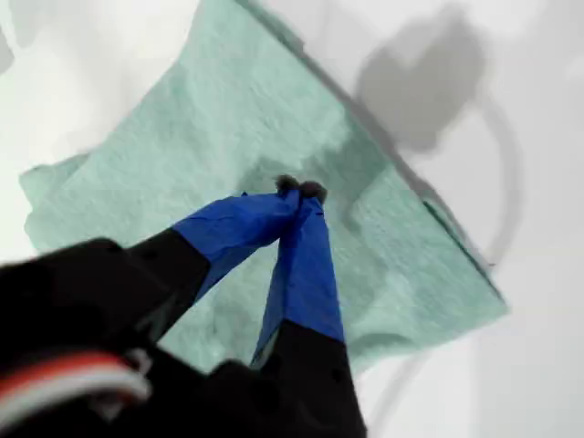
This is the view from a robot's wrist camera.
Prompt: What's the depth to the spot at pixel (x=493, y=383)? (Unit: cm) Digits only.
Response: 21.0

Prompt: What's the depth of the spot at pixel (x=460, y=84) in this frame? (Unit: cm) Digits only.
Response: 19.6

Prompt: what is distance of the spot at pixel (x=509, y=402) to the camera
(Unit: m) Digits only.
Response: 0.209

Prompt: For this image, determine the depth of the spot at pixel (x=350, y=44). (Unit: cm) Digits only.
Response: 21.1

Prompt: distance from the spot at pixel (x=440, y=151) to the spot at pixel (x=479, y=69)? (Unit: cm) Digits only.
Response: 3.7

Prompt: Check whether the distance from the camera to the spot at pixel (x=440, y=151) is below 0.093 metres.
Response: no

